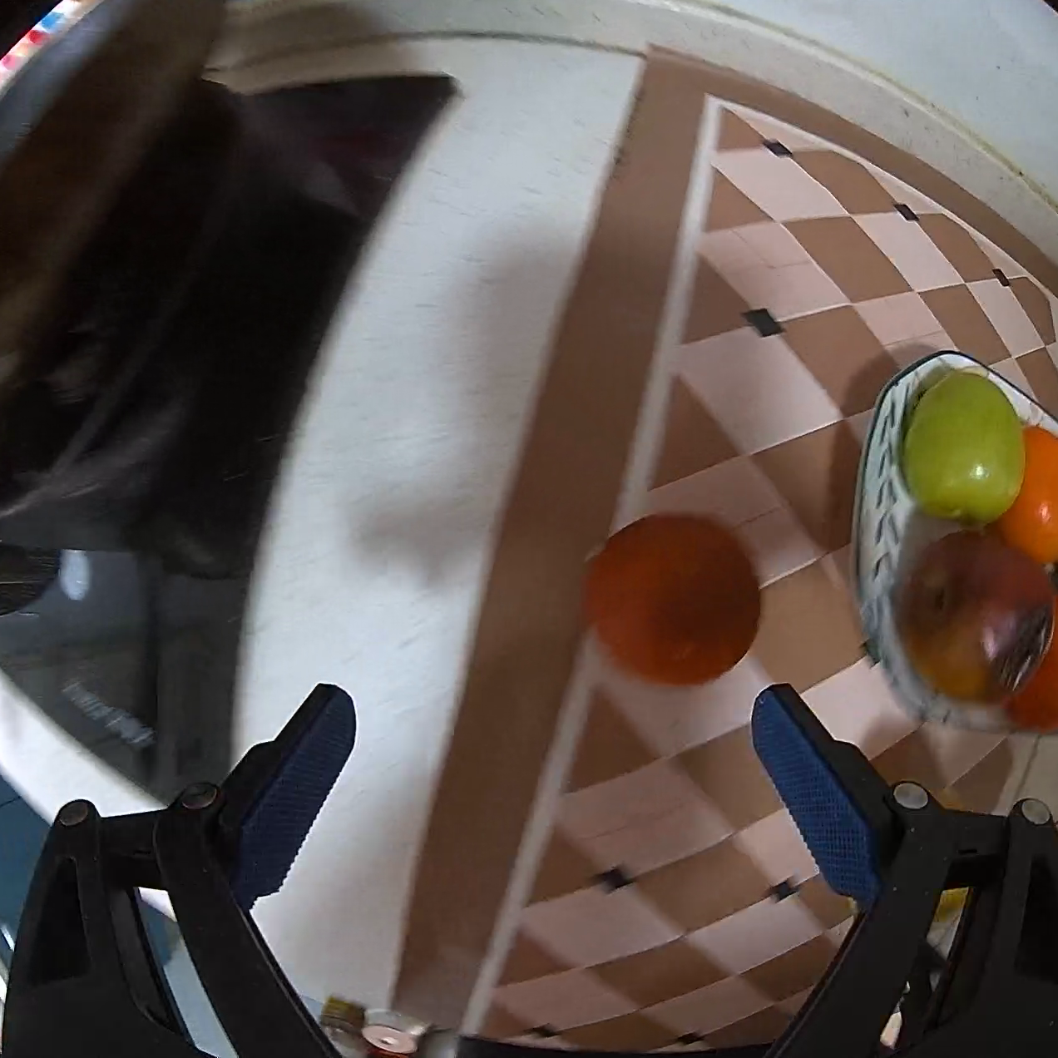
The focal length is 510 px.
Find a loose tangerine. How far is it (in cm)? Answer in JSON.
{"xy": [673, 589], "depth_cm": 13.1}
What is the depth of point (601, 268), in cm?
18.3
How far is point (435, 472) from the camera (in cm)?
18.1
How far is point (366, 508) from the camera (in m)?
0.180
